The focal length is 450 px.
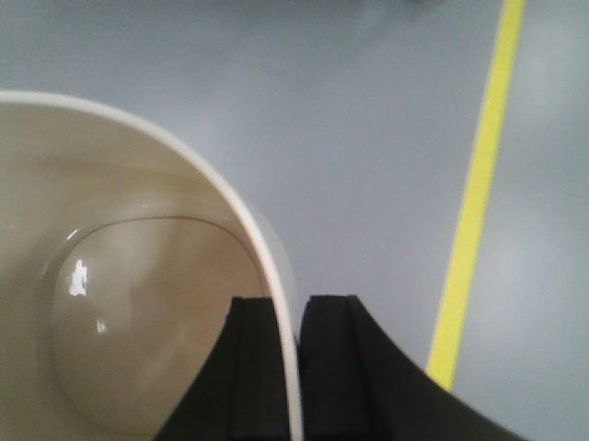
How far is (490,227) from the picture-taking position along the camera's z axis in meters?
1.17

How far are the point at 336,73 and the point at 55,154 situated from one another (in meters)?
1.35

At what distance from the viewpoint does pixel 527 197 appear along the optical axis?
119.9 cm

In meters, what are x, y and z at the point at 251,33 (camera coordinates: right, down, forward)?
(-0.141, -0.574, 1.521)

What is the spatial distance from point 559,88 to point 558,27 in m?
0.26

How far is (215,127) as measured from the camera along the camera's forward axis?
135.3 centimetres

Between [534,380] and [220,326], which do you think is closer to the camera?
[220,326]

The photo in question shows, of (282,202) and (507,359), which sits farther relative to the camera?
(282,202)

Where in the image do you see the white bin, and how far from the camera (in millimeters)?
(139, 303), 199 millimeters

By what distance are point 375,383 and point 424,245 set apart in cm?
111.8

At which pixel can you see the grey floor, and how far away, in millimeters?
(350, 137), 1310 millimeters

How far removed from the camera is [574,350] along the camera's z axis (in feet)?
3.35

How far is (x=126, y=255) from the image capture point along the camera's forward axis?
0.20 meters

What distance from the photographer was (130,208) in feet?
0.62

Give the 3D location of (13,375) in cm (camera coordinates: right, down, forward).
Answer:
(-10.9, 6.6, 17.8)

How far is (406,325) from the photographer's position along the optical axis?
1062 millimetres

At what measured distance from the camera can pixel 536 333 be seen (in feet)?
3.42

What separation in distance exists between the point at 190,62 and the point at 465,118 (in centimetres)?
86.5

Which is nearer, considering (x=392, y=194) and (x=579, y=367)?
(x=579, y=367)
